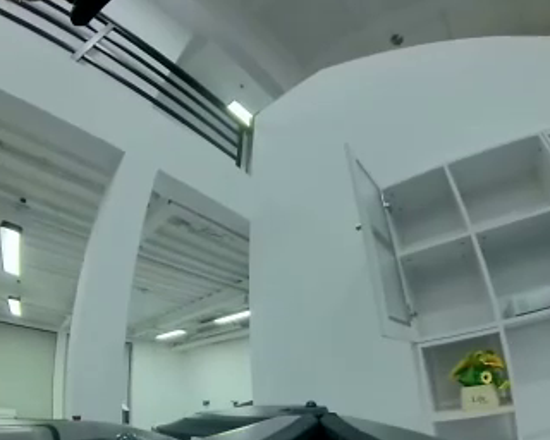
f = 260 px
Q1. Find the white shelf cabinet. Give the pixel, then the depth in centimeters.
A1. (525, 262), 73 cm

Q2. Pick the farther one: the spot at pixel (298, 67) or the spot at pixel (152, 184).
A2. The spot at pixel (298, 67)

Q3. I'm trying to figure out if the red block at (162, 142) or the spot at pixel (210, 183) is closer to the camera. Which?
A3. Not in frame

